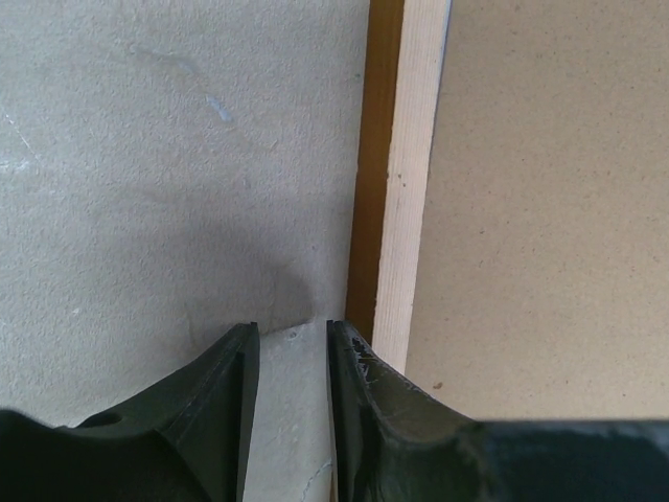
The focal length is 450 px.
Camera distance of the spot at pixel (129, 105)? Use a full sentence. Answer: The spot at pixel (129, 105) is at a depth of 118 millimeters.
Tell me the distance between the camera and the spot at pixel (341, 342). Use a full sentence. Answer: The distance between the lens and the spot at pixel (341, 342) is 123 millimeters.
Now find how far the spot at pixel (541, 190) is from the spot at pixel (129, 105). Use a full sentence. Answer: Measured in 3D, the distance from the spot at pixel (129, 105) to the spot at pixel (541, 190) is 154 millimeters.
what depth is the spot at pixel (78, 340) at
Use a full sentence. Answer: Seen from the camera, the spot at pixel (78, 340) lies at a depth of 127 millimeters.
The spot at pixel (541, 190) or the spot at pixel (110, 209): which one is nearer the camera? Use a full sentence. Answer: Between the spot at pixel (541, 190) and the spot at pixel (110, 209), the one more in the foreground is the spot at pixel (110, 209).
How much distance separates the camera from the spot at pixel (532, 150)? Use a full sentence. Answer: The photo places the spot at pixel (532, 150) at a depth of 178 millimeters.
